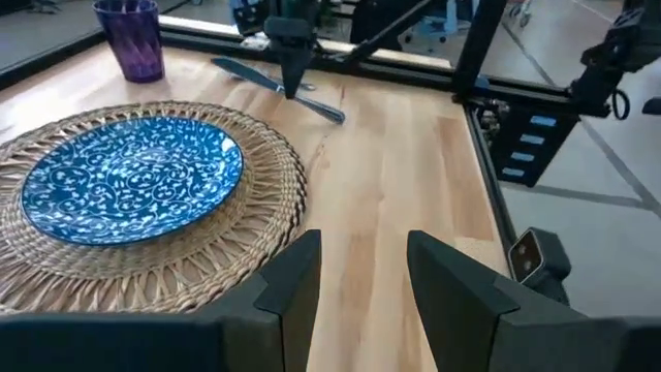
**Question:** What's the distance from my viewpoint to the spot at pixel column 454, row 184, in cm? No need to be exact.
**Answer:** 46 cm

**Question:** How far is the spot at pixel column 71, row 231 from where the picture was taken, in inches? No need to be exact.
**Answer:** 12 in

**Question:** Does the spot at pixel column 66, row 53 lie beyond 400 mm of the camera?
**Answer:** Yes

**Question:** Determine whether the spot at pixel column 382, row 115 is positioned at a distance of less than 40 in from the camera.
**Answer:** Yes

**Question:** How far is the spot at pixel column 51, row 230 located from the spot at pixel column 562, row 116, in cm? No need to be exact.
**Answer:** 86 cm

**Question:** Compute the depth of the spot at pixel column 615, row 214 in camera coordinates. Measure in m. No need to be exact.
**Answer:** 1.94 m

